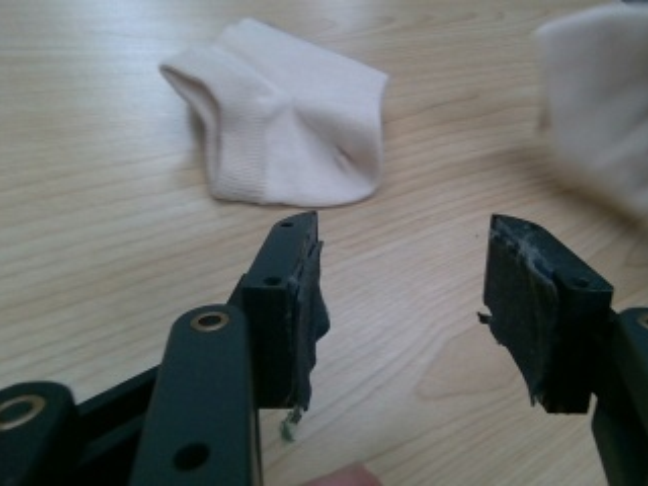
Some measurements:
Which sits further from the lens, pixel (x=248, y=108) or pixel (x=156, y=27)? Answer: pixel (x=156, y=27)
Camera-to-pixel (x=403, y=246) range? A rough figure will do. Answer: 174 mm
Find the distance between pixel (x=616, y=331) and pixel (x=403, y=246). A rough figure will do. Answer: 109 mm
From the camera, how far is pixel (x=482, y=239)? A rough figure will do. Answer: 184 mm
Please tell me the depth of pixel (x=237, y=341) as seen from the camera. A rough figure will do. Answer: 69 mm
